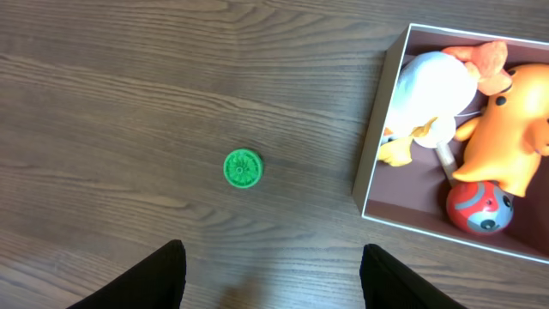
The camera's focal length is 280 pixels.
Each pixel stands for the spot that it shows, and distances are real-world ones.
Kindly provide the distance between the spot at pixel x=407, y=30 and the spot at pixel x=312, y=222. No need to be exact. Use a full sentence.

The spot at pixel x=312, y=222 lies at a distance from the spot at pixel x=407, y=30 of about 250 mm.

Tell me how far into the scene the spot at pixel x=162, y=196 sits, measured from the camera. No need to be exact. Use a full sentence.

Measured from the camera, the spot at pixel x=162, y=196 is 408 mm away.

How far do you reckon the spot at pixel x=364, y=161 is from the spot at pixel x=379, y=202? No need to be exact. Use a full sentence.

Going straight from the spot at pixel x=364, y=161 to the spot at pixel x=379, y=202 covers 62 mm.

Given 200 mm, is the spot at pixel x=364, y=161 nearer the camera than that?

no

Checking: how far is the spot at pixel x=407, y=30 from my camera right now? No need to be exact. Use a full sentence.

The image puts the spot at pixel x=407, y=30 at a depth of 257 mm.

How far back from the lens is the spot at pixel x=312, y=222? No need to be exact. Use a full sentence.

In camera coordinates, the spot at pixel x=312, y=222 has a depth of 377 mm.

